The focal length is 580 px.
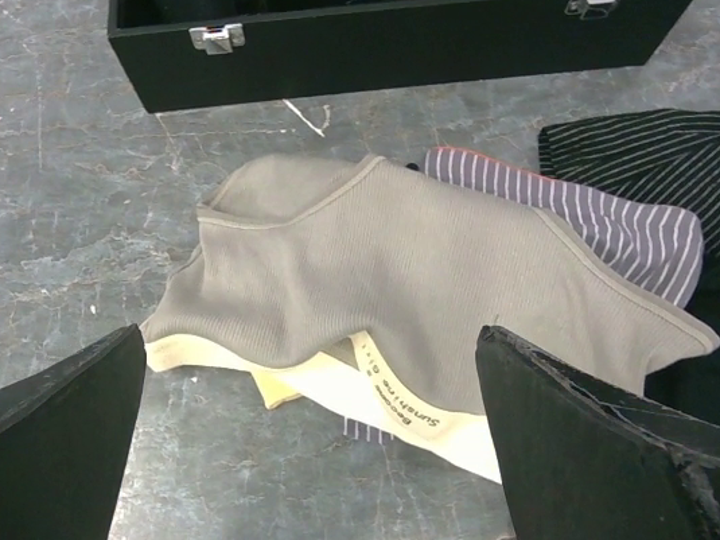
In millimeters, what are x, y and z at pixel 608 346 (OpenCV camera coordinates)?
(108, 34, 263)

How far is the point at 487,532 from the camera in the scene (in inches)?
12.39

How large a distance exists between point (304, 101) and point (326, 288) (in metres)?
0.174

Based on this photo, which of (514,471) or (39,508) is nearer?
(39,508)

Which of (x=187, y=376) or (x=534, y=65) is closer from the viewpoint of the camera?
(x=187, y=376)

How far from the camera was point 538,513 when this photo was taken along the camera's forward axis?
0.367ft

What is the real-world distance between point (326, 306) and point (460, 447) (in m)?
0.099

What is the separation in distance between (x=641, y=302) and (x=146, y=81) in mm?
310

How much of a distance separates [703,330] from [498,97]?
0.217 metres

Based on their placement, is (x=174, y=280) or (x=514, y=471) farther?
(x=174, y=280)

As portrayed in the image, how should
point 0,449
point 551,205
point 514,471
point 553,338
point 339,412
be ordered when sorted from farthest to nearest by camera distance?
point 551,205
point 339,412
point 553,338
point 514,471
point 0,449

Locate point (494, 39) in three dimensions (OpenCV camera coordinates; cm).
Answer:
(8.4, -14.6, 37.6)

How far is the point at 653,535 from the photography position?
0.075 metres

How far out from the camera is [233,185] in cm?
36.8

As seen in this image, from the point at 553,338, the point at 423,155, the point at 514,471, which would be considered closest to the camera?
the point at 514,471

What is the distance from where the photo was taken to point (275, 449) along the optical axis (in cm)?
32.5

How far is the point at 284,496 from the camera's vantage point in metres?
0.317

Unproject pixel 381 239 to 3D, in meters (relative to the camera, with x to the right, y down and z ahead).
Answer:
(0.010, -0.016, 0.296)

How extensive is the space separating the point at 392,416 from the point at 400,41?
22.9 cm

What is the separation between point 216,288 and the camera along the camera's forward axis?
0.306 metres

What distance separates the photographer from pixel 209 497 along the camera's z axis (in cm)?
31.5

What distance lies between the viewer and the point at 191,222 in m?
0.370

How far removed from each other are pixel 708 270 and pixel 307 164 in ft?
0.742
